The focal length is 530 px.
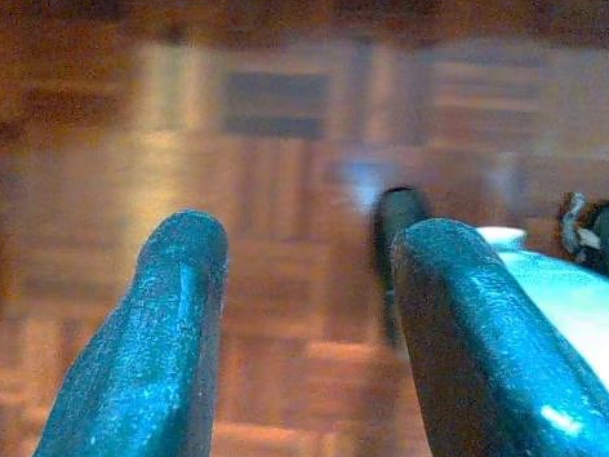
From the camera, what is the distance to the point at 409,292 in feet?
0.322

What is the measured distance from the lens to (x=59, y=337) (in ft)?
2.251

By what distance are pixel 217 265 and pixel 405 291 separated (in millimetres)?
37

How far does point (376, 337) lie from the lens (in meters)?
0.697

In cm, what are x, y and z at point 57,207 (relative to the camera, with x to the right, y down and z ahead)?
(-31.9, -2.8, 65.9)

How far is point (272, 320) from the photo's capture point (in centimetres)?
68.4

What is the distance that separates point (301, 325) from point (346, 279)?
8.4 centimetres

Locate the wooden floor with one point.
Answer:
[245,109]

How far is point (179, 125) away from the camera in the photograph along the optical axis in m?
0.640

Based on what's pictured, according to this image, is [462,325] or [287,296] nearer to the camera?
[462,325]

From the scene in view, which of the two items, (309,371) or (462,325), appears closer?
(462,325)

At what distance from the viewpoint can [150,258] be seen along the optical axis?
0.077 metres

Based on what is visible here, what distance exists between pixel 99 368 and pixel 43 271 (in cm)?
69.2

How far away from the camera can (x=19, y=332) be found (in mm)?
682

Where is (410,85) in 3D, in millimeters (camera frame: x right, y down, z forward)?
(129, -175, 643)

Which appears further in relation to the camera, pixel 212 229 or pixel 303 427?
pixel 303 427

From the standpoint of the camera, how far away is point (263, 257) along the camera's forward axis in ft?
2.199

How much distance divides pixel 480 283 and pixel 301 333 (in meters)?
0.629
